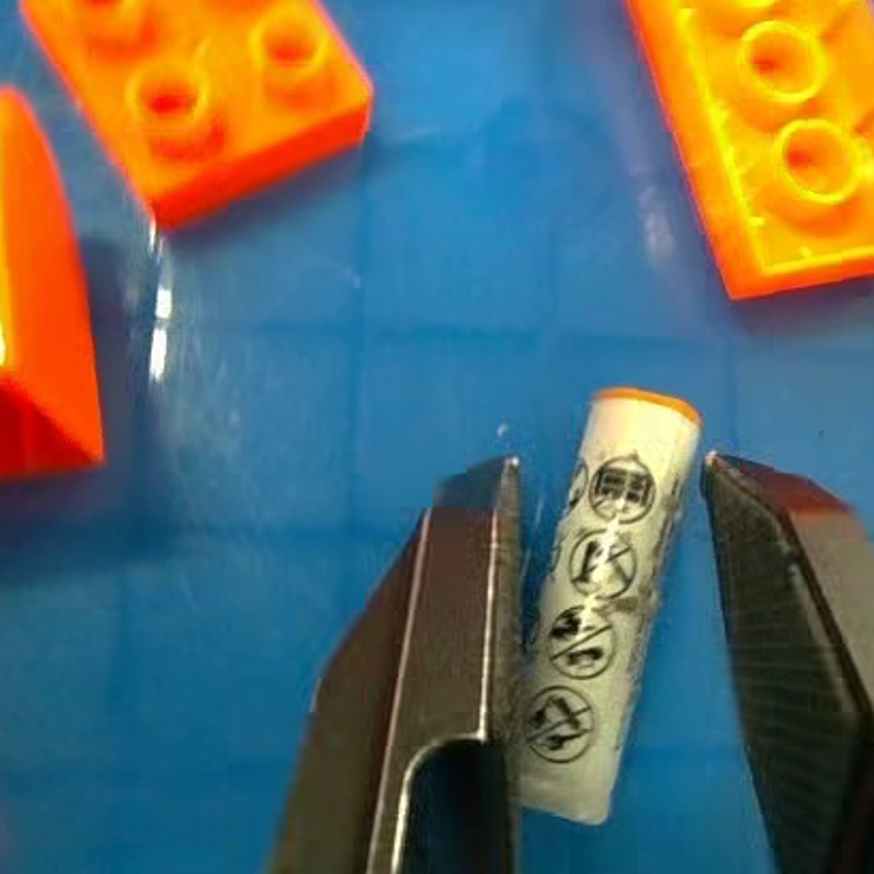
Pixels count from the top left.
If a tape measure were stretched from the battery at (x=625, y=493) to the orange block at (x=205, y=60), which way would it unroll in the image, right or left?

left

If this photo were printed on thin paper, held up to a light and viewed from the back, on which side would the orange block at (x=205, y=60) be: left or right?

right

Suppose the image is cut down the middle and the two halves trade places. Would the battery at (x=625, y=493) then sit in the left-hand half?

yes

